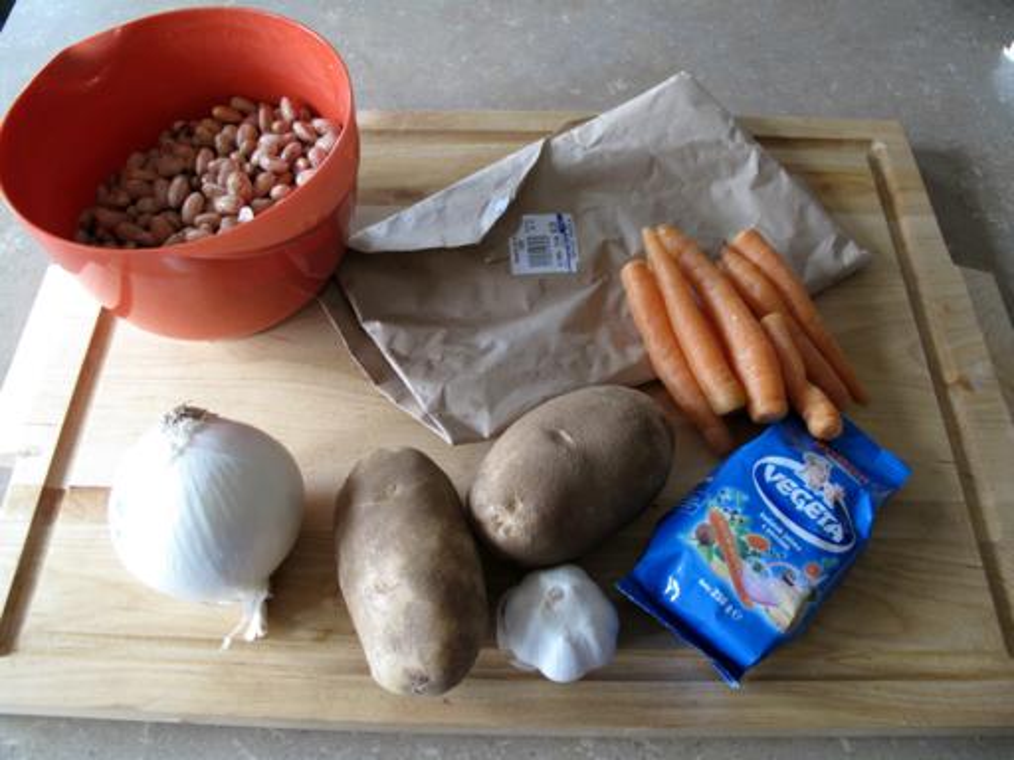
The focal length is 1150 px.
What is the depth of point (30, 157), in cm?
63.2
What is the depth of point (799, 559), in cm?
57.3
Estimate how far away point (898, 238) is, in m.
0.743
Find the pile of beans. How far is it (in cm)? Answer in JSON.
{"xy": [208, 175], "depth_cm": 66.8}
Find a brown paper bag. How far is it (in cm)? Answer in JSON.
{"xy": [569, 224], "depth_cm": 70.8}
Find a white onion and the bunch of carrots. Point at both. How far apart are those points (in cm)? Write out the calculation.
White onion: pixel (206, 511), depth ≈ 54.9 cm
Bunch of carrots: pixel (735, 335), depth ≈ 66.3 cm
Offset across the image ≈ 28.8 cm
Depth offset = 66.3 - 54.9 = 11.4 cm
Distance = √(offset across the image² + depth offset²) = √(28.8² + 11.4²) = 31.0 cm
